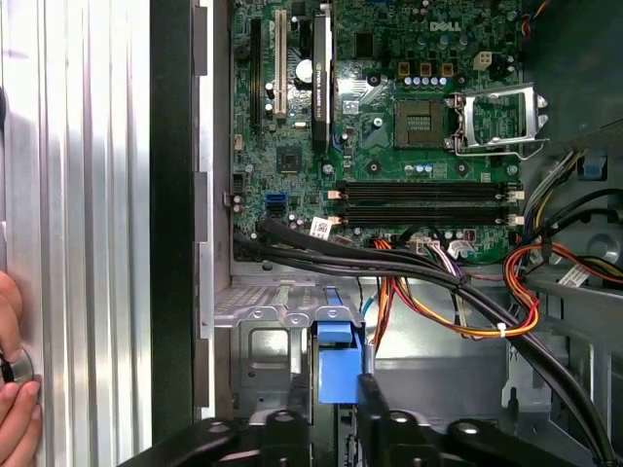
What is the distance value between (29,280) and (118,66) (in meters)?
0.210

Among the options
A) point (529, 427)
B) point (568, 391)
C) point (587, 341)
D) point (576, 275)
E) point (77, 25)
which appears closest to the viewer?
point (568, 391)

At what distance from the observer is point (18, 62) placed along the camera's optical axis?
34.3 cm

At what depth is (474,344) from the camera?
0.345m

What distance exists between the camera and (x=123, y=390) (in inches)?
13.64

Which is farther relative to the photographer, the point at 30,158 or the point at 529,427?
the point at 30,158

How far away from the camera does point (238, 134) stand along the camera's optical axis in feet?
1.058

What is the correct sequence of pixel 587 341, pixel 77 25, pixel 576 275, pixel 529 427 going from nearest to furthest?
pixel 587 341
pixel 576 275
pixel 529 427
pixel 77 25

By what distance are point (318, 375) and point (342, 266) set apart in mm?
87

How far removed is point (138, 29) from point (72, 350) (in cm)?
29.7

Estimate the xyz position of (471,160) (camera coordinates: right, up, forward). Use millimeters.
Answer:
(136, 66, 326)

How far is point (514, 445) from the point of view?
9.6cm

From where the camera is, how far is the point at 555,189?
12.96 inches

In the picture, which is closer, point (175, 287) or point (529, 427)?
point (175, 287)

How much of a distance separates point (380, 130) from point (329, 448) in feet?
0.795

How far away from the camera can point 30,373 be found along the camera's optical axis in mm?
344

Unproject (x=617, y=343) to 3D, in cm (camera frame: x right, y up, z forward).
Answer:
(17.8, -6.2, 22.2)

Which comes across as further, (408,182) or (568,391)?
(408,182)

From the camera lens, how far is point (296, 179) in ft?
1.066

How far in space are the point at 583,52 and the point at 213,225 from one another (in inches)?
10.73

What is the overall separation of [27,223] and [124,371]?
0.525 ft

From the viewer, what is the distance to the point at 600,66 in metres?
0.244

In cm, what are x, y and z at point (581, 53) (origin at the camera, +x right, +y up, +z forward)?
(18.5, 12.7, 26.1)
